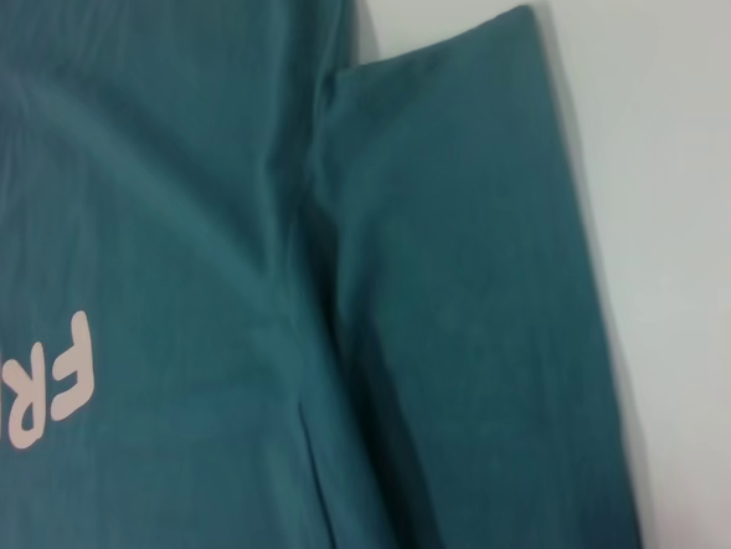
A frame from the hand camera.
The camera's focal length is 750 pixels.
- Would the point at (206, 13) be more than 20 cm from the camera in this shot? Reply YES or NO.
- YES
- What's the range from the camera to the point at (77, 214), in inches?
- 15.2 in
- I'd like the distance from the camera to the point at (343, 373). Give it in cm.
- 26.3 cm
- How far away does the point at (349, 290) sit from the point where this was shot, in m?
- 0.271 m
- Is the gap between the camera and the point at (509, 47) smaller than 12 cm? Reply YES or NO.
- NO
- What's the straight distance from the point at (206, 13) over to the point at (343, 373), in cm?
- 19.7 cm
